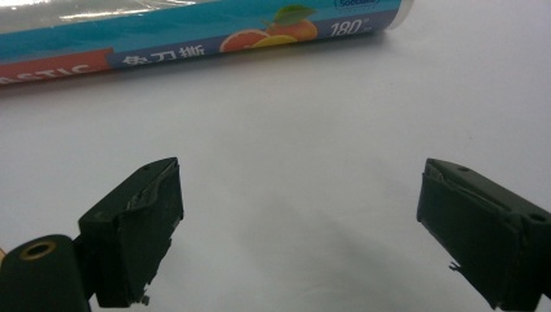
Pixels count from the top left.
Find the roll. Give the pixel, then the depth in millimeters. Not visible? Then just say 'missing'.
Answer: [194, 33], 172 mm
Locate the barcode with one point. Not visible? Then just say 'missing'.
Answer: missing
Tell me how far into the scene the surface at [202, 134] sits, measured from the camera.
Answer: 158 mm
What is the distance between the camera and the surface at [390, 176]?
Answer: 144 mm
